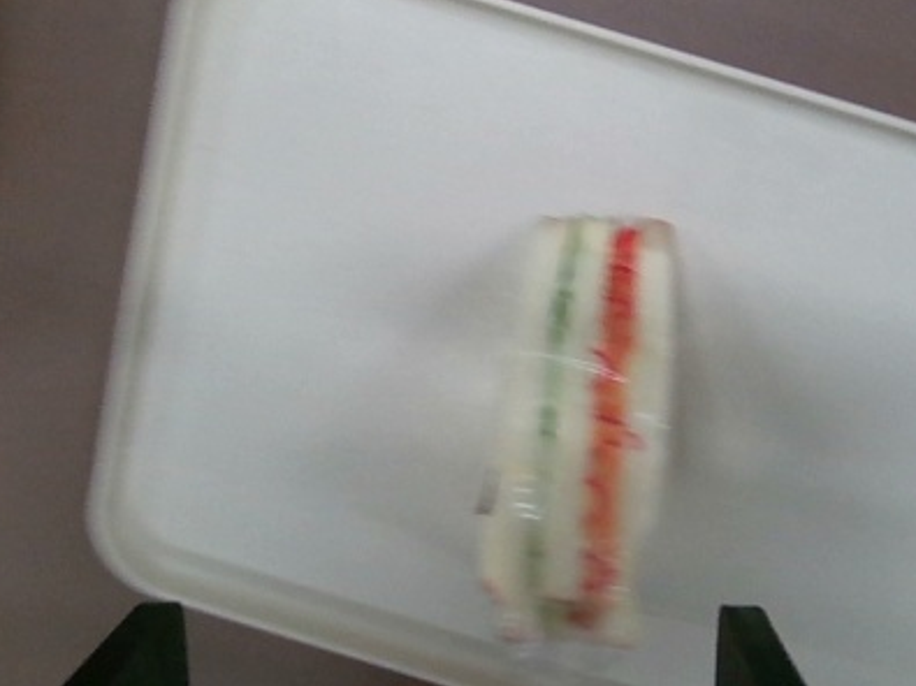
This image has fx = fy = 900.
breadth of the sandwich at (583, 434): 58 mm
the sandwich at (583, 434) camera range: 295 mm
the sandwich at (583, 434) length estimate: 146 mm
range to the tray at (891, 320): 328 mm
